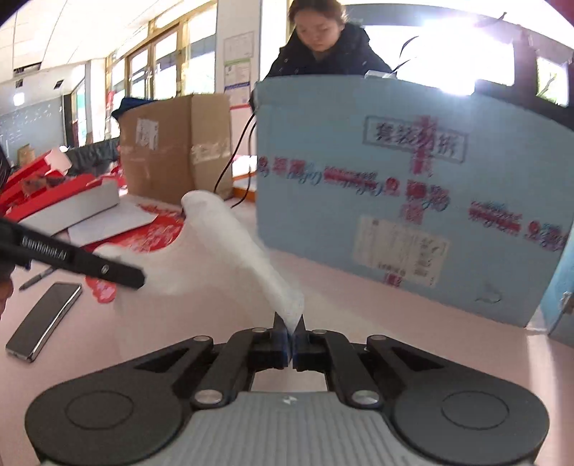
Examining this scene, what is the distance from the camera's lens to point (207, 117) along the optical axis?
21.17 inches

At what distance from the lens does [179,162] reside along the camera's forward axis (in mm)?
575

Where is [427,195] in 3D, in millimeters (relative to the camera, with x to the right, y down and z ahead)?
(171, -73, 293)

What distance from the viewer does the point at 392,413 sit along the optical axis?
0.162ft

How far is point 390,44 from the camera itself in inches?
76.50

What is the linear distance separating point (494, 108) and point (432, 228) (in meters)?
0.174

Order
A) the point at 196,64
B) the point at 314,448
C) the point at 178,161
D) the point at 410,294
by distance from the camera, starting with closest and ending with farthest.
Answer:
the point at 314,448 → the point at 410,294 → the point at 178,161 → the point at 196,64

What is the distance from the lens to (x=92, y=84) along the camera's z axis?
10.594ft

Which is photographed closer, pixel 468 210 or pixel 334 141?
pixel 468 210

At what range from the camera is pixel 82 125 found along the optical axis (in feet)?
11.907

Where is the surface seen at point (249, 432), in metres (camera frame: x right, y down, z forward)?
(-0.008, 0.035, 0.045)

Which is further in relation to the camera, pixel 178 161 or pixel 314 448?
pixel 178 161

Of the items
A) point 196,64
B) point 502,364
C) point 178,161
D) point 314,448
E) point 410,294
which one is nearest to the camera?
point 314,448

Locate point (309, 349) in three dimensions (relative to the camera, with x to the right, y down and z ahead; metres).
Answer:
(0.008, 0.035, 0.095)

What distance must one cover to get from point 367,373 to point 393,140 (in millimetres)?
300

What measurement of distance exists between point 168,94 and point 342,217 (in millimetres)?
3497

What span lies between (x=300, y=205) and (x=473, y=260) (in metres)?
0.259

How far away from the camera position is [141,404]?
0.158ft

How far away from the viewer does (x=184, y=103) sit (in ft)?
1.630

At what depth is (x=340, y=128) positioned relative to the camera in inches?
12.50

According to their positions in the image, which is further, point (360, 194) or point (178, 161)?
point (178, 161)

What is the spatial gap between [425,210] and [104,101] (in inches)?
217.89

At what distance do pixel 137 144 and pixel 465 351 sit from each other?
2.862 feet
